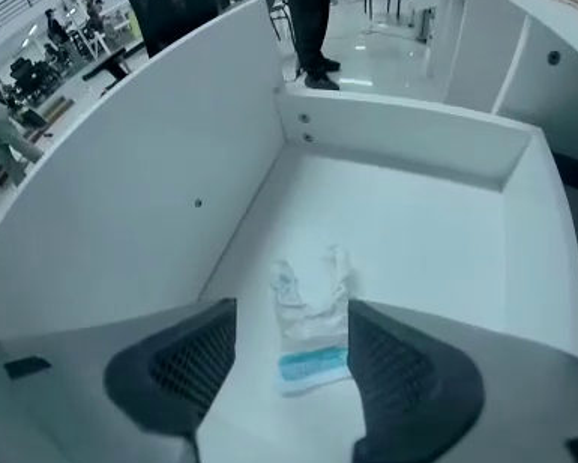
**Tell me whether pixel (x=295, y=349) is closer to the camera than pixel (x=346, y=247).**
yes

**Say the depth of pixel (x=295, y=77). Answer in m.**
1.38 m

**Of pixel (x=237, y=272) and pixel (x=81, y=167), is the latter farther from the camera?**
no

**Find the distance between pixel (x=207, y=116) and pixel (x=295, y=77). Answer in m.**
1.58 m

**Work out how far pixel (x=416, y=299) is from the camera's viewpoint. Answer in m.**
0.19 m

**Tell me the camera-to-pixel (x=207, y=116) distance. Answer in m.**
0.16 m

